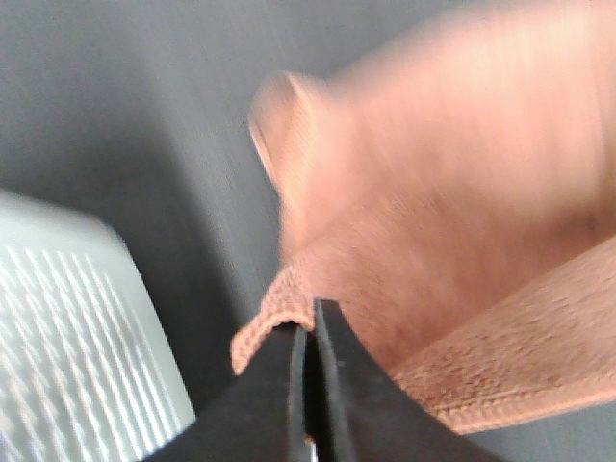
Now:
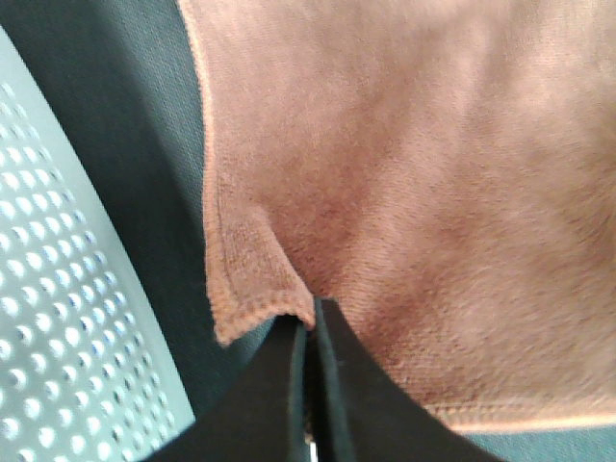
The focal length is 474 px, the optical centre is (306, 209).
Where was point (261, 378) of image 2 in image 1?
on the gripper
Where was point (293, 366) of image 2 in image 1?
on the gripper
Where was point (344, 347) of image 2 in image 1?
on the gripper
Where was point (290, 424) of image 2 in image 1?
on the gripper
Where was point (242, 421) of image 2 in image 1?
on the gripper
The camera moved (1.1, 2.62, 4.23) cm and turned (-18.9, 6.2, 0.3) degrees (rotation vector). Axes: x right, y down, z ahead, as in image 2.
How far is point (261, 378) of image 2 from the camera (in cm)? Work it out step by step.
Same point in image 1: it moves with the camera, so can't triangulate
Depth by eye: about 8.1 cm
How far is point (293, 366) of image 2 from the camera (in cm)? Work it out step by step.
Same point in image 1: it moves with the camera, so can't triangulate
Depth by eye: about 8.5 cm
